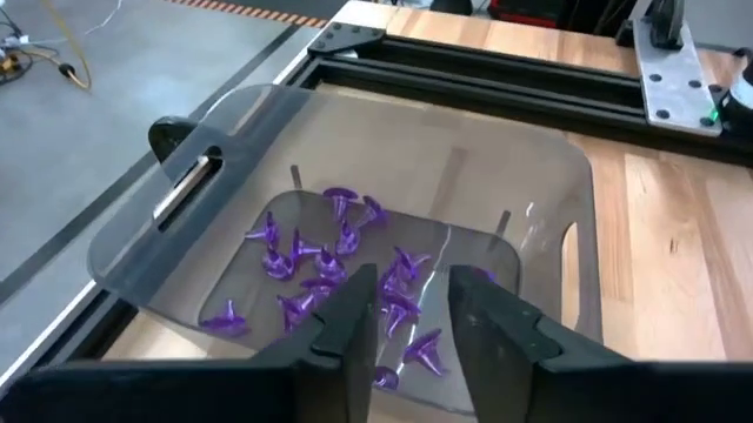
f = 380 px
Operator: Using screen coordinates where y increases downward, is the dy needed to move a cursor from the tiny purple plastic funnel-shaped trinket seen at (421,353) to the tiny purple spiky plastic trinket seen at (267,233) negative or positive? Format: JSON
Robot: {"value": "negative"}
Operator: If the screen darkens row by row starting at the top, which of the tiny purple spiky plastic trinket seen at (267,233) or the tiny purple plastic funnel-shaped trinket seen at (421,353) goes dark first? Format: JSON
Robot: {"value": "the tiny purple spiky plastic trinket"}
Operator: If the camera were pointing due north, would the tiny purple plastic funnel-shaped trinket seen at (421,353) be east or west of the tiny purple spiky plastic trinket seen at (267,233)? Format: JSON
Robot: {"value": "east"}
Operator: If a sheet slid horizontally across the camera's lens and covered the tiny purple spiky plastic trinket seen at (267,233) before the tiny purple plastic funnel-shaped trinket seen at (421,353), which side did it come in from, left or right? Format: JSON
Robot: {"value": "left"}
